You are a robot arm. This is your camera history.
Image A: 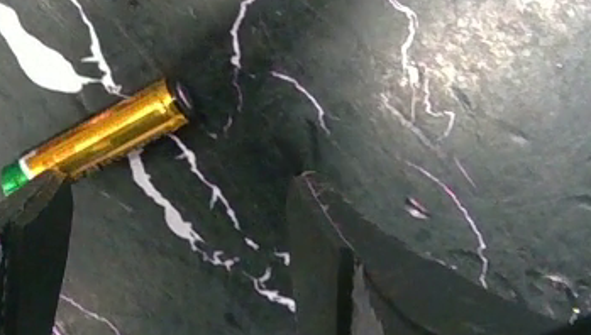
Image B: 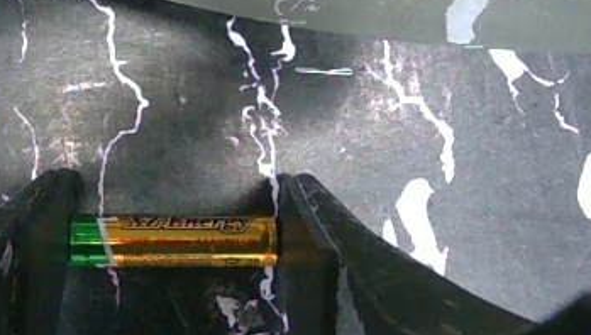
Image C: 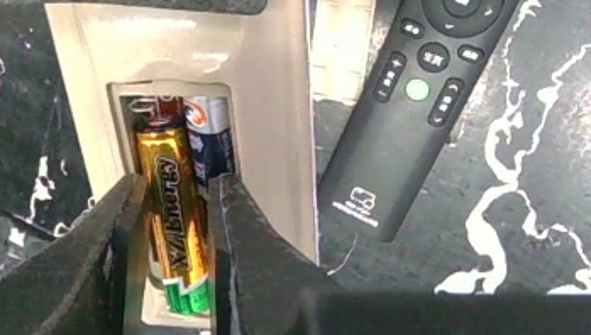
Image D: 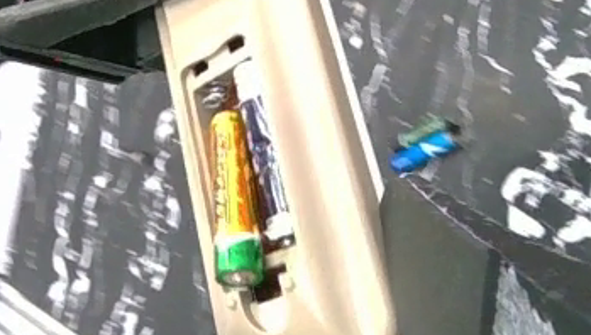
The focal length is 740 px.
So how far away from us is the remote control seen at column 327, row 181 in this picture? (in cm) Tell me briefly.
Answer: Roughly 15.7 cm from the viewpoint.
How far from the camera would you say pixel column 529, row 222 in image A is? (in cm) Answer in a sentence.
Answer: I'd estimate 16.3 cm.
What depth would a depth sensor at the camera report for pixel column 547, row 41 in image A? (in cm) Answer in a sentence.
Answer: Its depth is about 14.9 cm.
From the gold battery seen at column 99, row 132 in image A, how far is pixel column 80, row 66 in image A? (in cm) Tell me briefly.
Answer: Around 1.4 cm, point to point.
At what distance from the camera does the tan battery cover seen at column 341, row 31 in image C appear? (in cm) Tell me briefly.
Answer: Approximately 31.1 cm.
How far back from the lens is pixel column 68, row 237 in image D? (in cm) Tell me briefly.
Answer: Approximately 71.6 cm.
